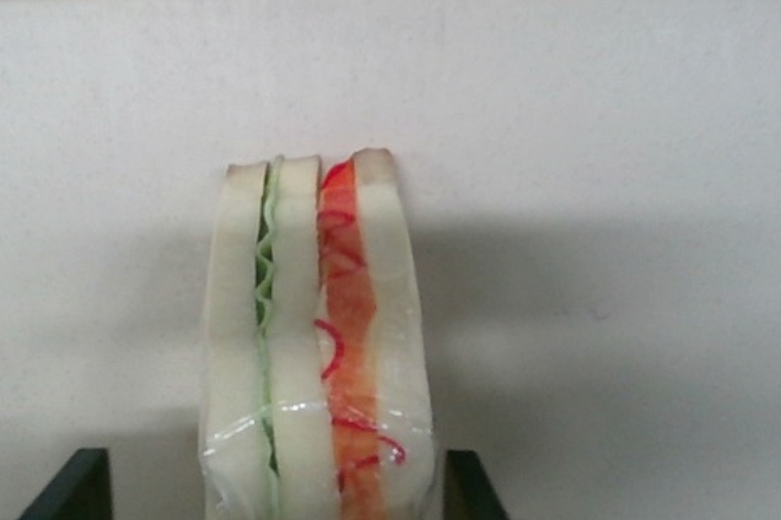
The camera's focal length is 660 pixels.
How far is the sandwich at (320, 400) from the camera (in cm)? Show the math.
True span ≈ 4.8 cm
Edge pixels: (201, 400), (429, 400)
Span in the image = 429 - 201 = 228 px
Depth = focal length · true span / span in the image = 660 · 4.8 / 228 = 13.9 cm
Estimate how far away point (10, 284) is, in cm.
18.8
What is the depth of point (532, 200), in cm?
19.6
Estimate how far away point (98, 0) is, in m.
0.178
